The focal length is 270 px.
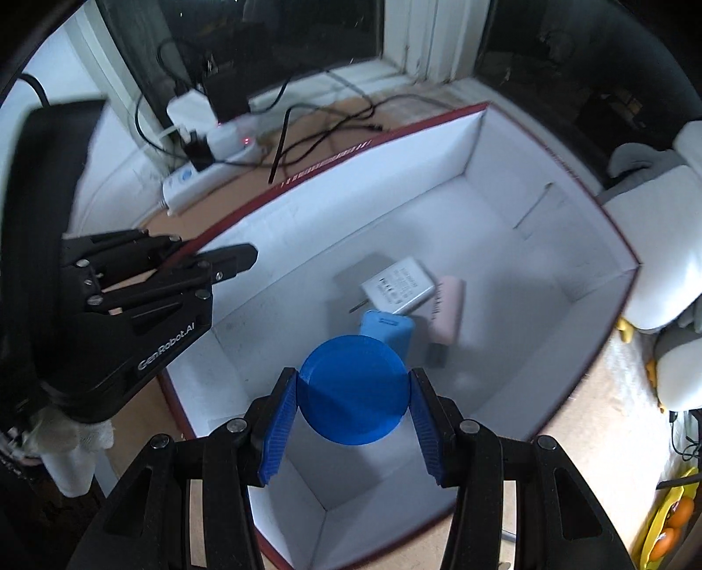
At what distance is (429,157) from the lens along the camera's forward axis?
7.59 inches

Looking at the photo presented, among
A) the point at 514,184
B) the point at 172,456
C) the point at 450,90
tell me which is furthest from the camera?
the point at 450,90

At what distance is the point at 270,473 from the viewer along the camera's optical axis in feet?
0.223

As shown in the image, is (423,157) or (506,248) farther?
(506,248)

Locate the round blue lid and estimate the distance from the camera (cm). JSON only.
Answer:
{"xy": [353, 390], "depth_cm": 10.9}

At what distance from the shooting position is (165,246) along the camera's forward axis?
13.0cm

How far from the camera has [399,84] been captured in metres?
0.319

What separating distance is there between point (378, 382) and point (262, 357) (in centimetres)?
12.7

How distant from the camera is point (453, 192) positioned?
0.809ft

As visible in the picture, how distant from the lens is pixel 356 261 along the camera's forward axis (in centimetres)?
22.6

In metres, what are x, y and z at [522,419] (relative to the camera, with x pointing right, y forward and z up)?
(0.093, 0.117, -0.063)

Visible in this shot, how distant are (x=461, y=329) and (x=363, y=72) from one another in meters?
0.396

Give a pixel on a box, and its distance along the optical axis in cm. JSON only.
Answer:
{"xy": [549, 281], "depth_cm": 21.6}

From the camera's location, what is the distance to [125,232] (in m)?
0.121

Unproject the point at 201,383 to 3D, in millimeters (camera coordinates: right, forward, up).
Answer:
(-91, 142, -48)

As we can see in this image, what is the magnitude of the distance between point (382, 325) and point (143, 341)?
0.475 feet

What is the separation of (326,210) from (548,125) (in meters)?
0.383

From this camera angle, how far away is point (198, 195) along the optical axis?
25.0 cm

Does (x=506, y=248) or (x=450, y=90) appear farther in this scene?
(x=450, y=90)
